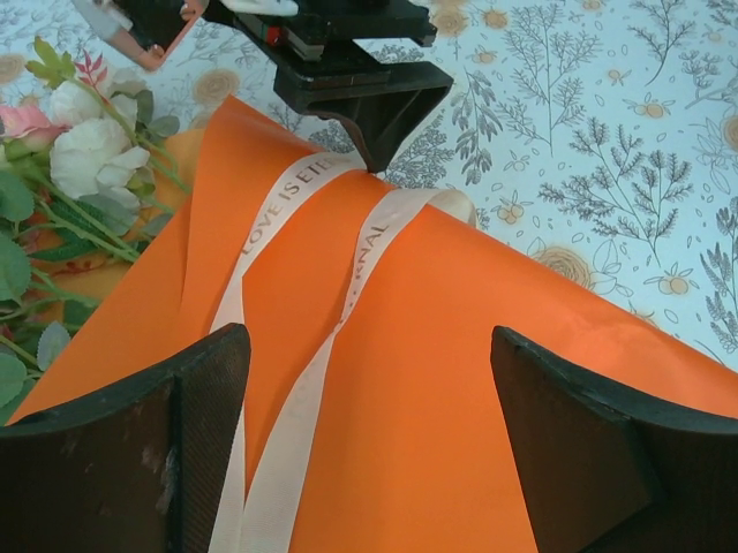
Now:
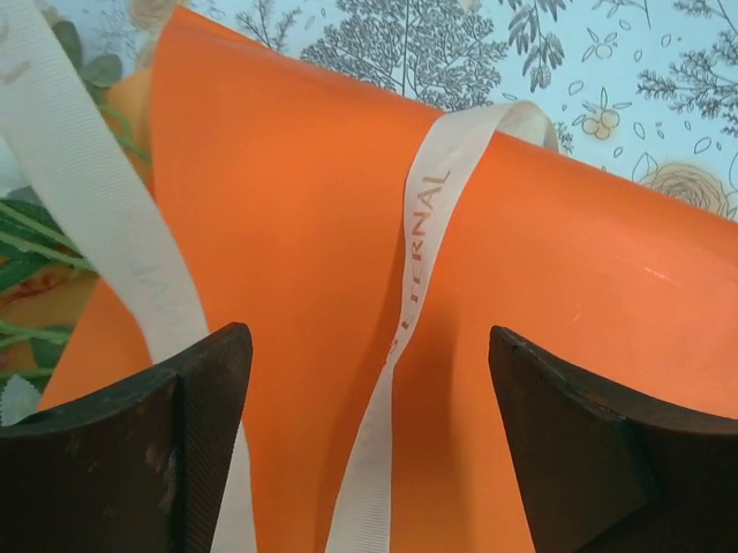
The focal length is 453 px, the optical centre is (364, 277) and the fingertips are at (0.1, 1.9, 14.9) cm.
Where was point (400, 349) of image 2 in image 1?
[335, 333]
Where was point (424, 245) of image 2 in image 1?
[363, 269]
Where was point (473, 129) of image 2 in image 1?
[411, 200]
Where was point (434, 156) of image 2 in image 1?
[381, 214]
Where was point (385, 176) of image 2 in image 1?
[347, 223]
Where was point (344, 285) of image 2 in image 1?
[306, 291]
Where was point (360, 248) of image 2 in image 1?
[322, 268]
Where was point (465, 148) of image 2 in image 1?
[403, 211]
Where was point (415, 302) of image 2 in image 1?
[350, 306]
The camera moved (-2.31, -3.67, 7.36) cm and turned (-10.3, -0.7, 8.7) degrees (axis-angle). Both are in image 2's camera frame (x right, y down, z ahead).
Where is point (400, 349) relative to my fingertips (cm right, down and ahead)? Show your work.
Same point in image 1: (335, 333)
Lens distortion: small
Without the rotation = (335, 333) rotated by (10.3, 0.7, -8.7) degrees = (343, 255)
Shift in y = 255 - 349 = -94 px
Pixels from centre = 255 - 277 = -22 px
Depth = (focal length · move down - pixels from centre · move ahead) / shift = (453 · (-3.67) - (-22) · 7.36) / (-94) = (-1662.51 - (-161.92)) / (-94) = -1500.59 / (-94) = 16.0 cm
Right of the camera = (x - centre x) · depth / focal length = (400 - 364) · 16.0 / 453 = 1.3 cm
Down from the camera = (y - centre y) · depth / focal length = (349 - 277) · 16.0 / 453 = 2.5 cm
From the fingertips = (right, down, depth) - fingertips = (1.3, 2.5, 16.0) - (0.1, 1.9, 14.9) = (1.2, 0.6, 1.1) cm
If I closed now, would that point be between the fingertips? maybe
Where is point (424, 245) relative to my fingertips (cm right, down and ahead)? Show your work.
Same point in image 1: (363, 269)
Lens distortion: small
Without the rotation = (363, 269) rotated by (10.3, 0.7, -8.7) degrees = (361, 187)
Shift in x = 361 - 424 = -63 px
Pixels from centre = 361 - 364 = -3 px
Depth = (focal length · move right - pixels from centre · move ahead) / shift = (453 · (-2.31) - (-3) · 7.36) / (-63) = (-1046.43 - (-22.08)) / (-63) = -1024.35 / (-63) = 16.3 cm
Right of the camera = (x - centre x) · depth / focal length = (424 - 364) · 16.3 / 453 = 2.2 cm
Down from the camera = (y - centre y) · depth / focal length = (245 - 277) · 16.3 / 453 = -1.2 cm
From the fingertips = (right, down, depth) - fingertips = (2.2, -1.2, 16.3) - (0.1, 1.9, 14.9) = (2.1, -3.1, 1.4) cm
If I closed now, would that point be between the fingertips? no
